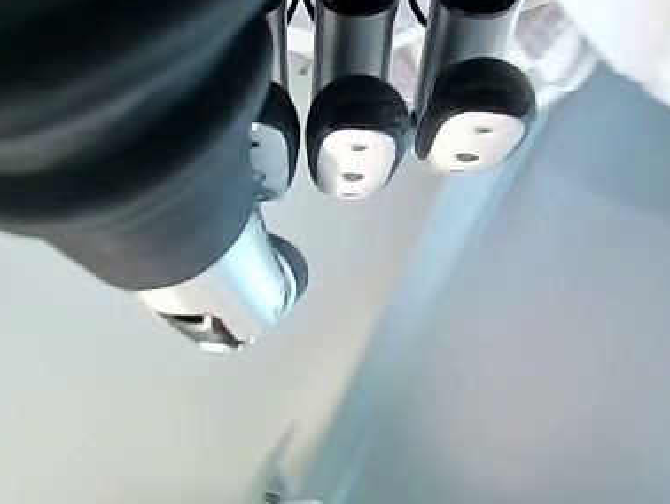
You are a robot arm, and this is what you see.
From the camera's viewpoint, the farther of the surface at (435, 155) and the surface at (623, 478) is the surface at (623, 478).
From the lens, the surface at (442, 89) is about 12.4 cm away.
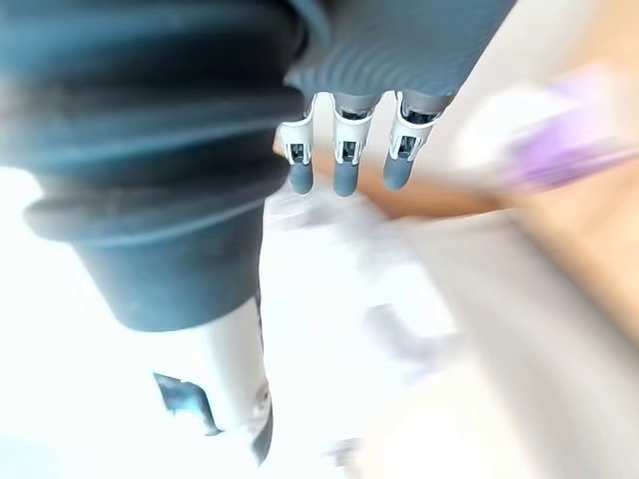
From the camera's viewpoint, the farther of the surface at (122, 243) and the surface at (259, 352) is the surface at (259, 352).
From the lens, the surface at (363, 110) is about 13.2 cm away.
